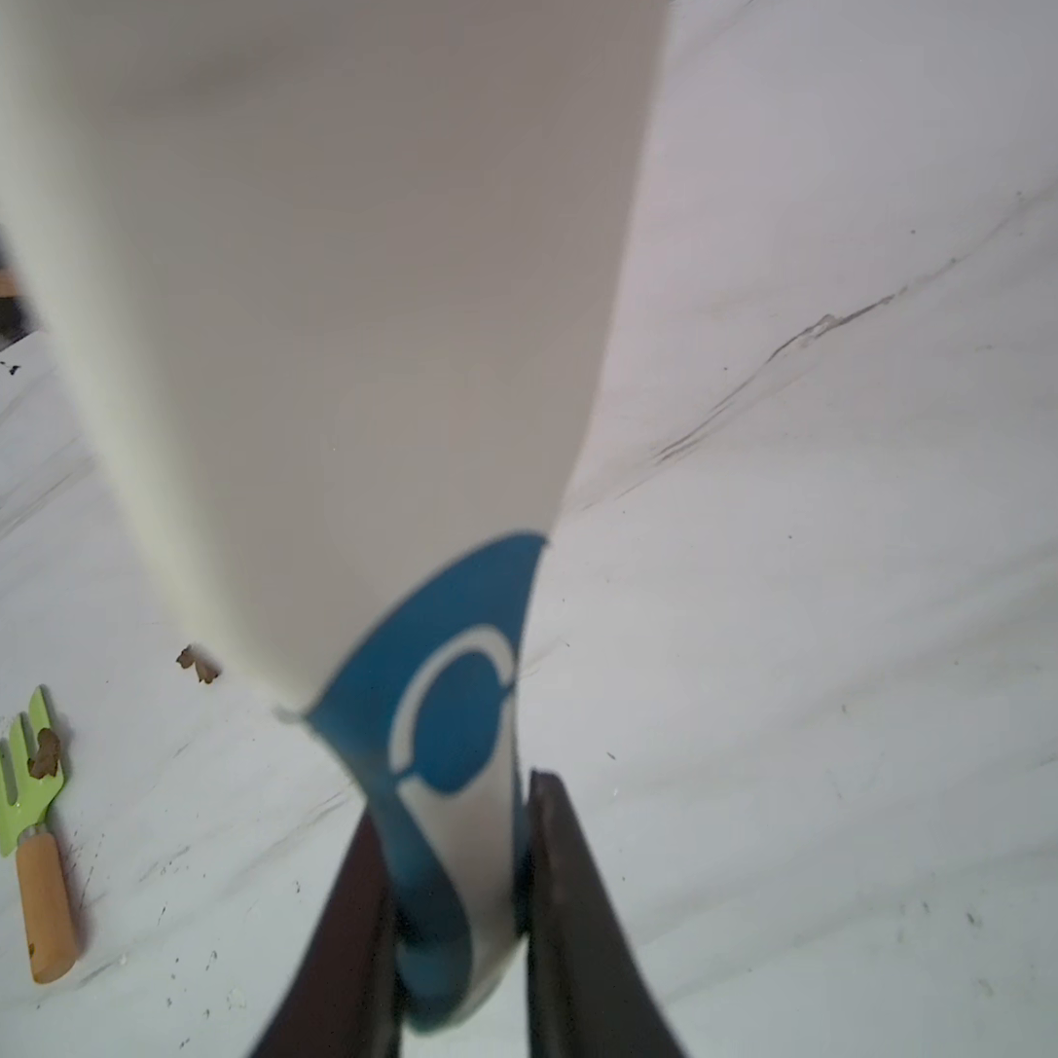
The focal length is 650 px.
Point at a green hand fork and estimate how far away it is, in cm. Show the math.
Location: (28, 772)
Edges: (18, 715), (55, 978)
Size in the image = sqrt((55 - 18)**2 + (978 - 715)**2) = 266 px
Actual size ~ 17.8 cm
Distance = focal length * actual size / size in the image = 650 * 17.8 / 266 = 43.5 cm
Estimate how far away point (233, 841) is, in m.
0.370
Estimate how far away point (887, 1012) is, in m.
0.217
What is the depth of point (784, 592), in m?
0.269
